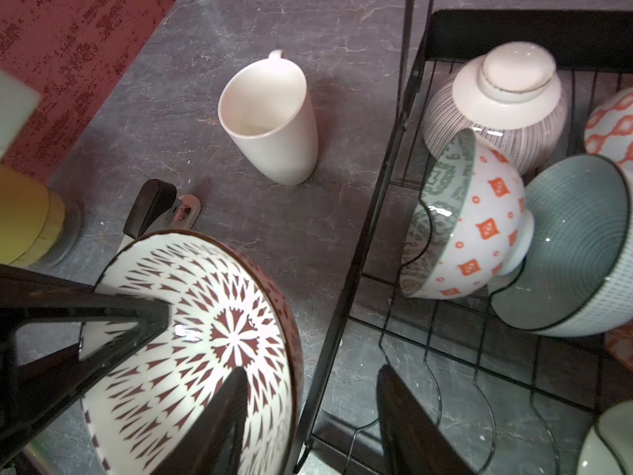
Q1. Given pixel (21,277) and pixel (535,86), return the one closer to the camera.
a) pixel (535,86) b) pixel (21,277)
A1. b

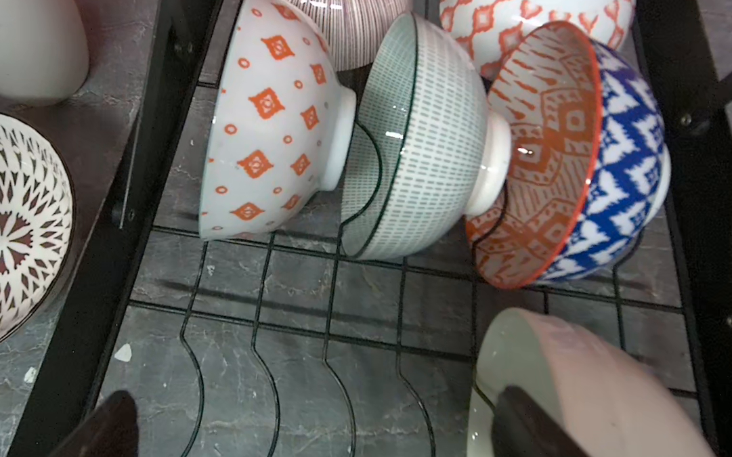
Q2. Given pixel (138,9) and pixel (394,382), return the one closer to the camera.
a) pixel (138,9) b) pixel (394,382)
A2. b

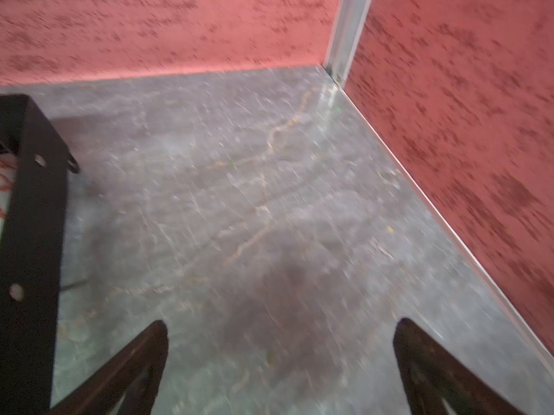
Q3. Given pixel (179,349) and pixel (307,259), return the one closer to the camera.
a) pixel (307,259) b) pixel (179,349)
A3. b

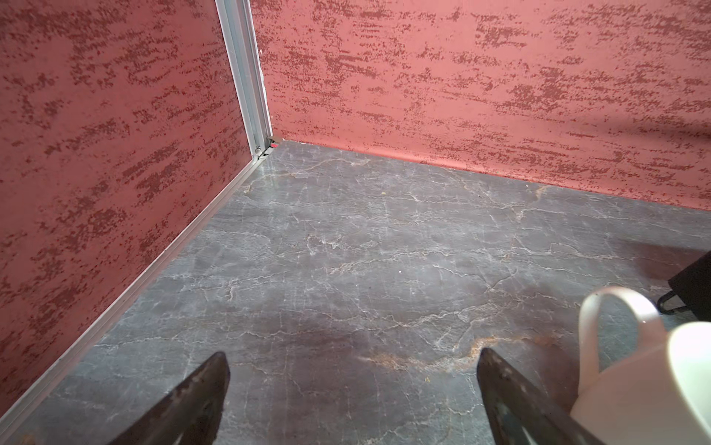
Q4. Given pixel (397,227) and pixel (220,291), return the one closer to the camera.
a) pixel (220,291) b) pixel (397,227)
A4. a

